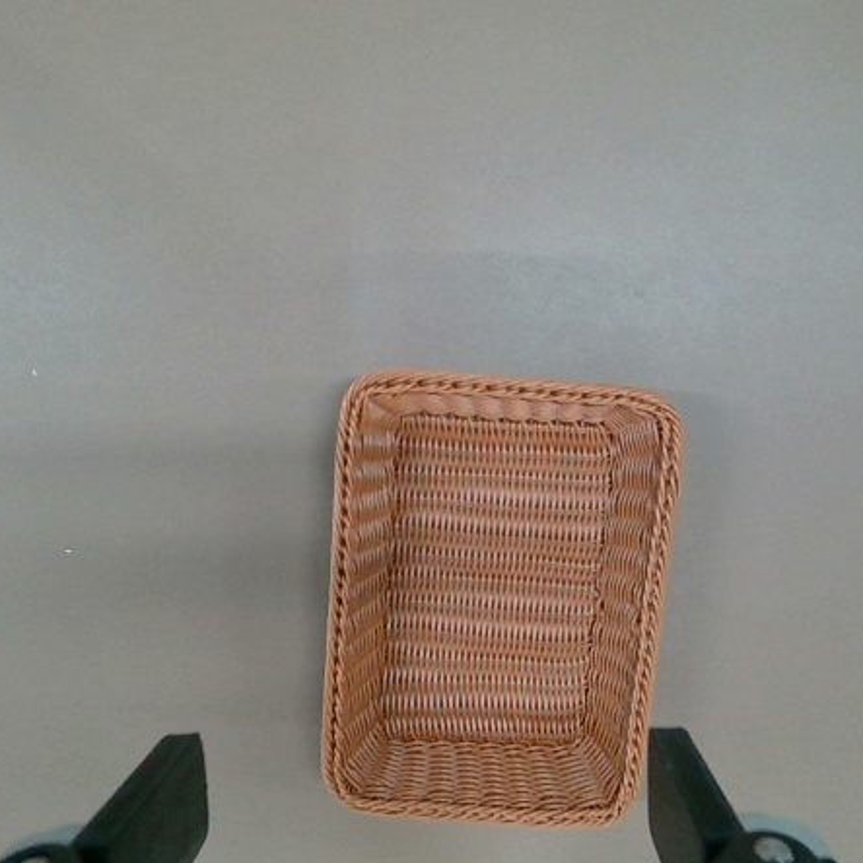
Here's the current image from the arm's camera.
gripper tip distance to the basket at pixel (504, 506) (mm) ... 436
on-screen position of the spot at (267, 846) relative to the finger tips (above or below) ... below
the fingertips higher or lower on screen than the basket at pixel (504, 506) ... lower
